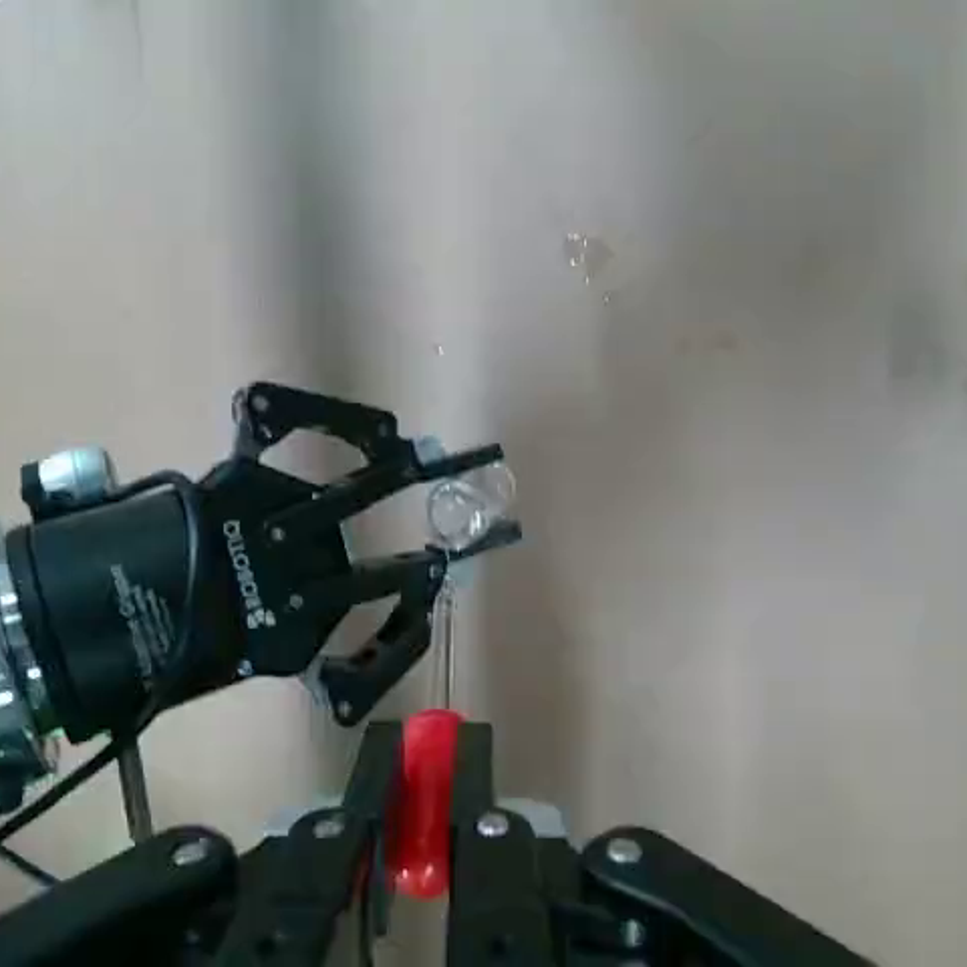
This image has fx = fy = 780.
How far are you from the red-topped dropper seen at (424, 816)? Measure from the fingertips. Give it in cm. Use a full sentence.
Right now, the red-topped dropper seen at (424, 816) is 2.3 centimeters from the gripper tips.

